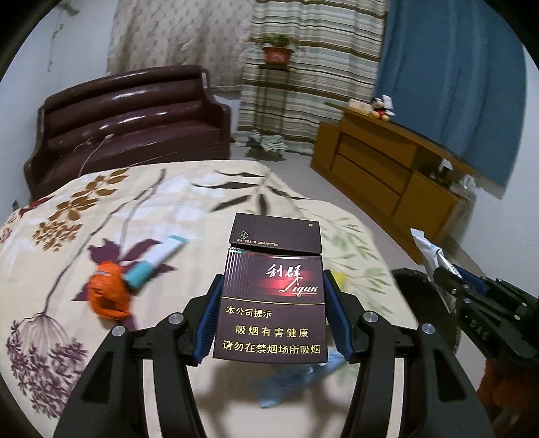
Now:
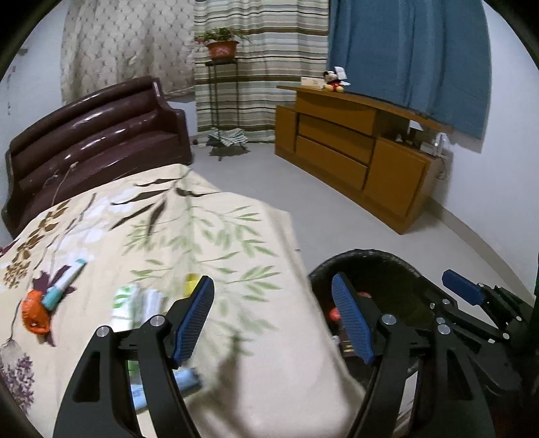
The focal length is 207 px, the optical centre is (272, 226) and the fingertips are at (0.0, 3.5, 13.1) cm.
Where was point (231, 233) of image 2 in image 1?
[345, 238]
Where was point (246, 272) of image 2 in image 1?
[366, 271]
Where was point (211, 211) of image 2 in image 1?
[319, 216]
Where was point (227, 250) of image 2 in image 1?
[345, 251]
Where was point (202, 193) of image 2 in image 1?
[297, 197]
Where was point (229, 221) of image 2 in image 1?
[338, 228]
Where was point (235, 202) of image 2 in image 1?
[336, 212]
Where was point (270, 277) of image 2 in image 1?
[382, 276]
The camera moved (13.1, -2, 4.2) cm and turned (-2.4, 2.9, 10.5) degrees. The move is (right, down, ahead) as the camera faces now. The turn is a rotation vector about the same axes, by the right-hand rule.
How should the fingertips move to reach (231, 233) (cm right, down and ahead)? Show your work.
In image 1: (345, 238)
Lens distortion: small
Corrected for the turn = (345, 238) rotated by (2.4, -2.9, -10.5) degrees = (334, 217)
Shift in x = 334 - 231 = 103 px
Pixels from centre = 334 - 272 = 62 px
Depth = (focal length * move right - pixels from centre * move ahead) / shift = (207 * 13.1 - 62 * 4.2) / 103 = (2711.7 - 260.4) / 103 = 2451.3 / 103 = 23.8 cm
Right of the camera = (x - centre x) * depth / focal length = (231 - 272) * 23.8 / 207 = -4.7 cm
Down from the camera = (y - centre y) * depth / focal length = (233 - 226) * 23.8 / 207 = 0.8 cm
From the fingertips = (right, down, depth) - fingertips = (-4.7, 0.8, 23.8) - (0.0, 3.5, 13.1) = (-4.7, -2.7, 10.7) cm
If I closed now, would that point be between the fingertips? no
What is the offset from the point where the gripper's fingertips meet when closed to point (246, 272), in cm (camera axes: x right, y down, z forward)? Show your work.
In image 1: (366, 271)
Lens distortion: too large to triangulate
Depth ≈ 18.9 cm
Right of the camera ≈ -2.5 cm
Down from the camera ≈ 4.3 cm
From the fingertips = (right, down, depth) - fingertips = (-2.5, 4.3, 18.9) - (0.0, 3.5, 13.1) = (-2.5, 0.8, 5.8) cm
If I closed now, would that point be between the fingertips? no
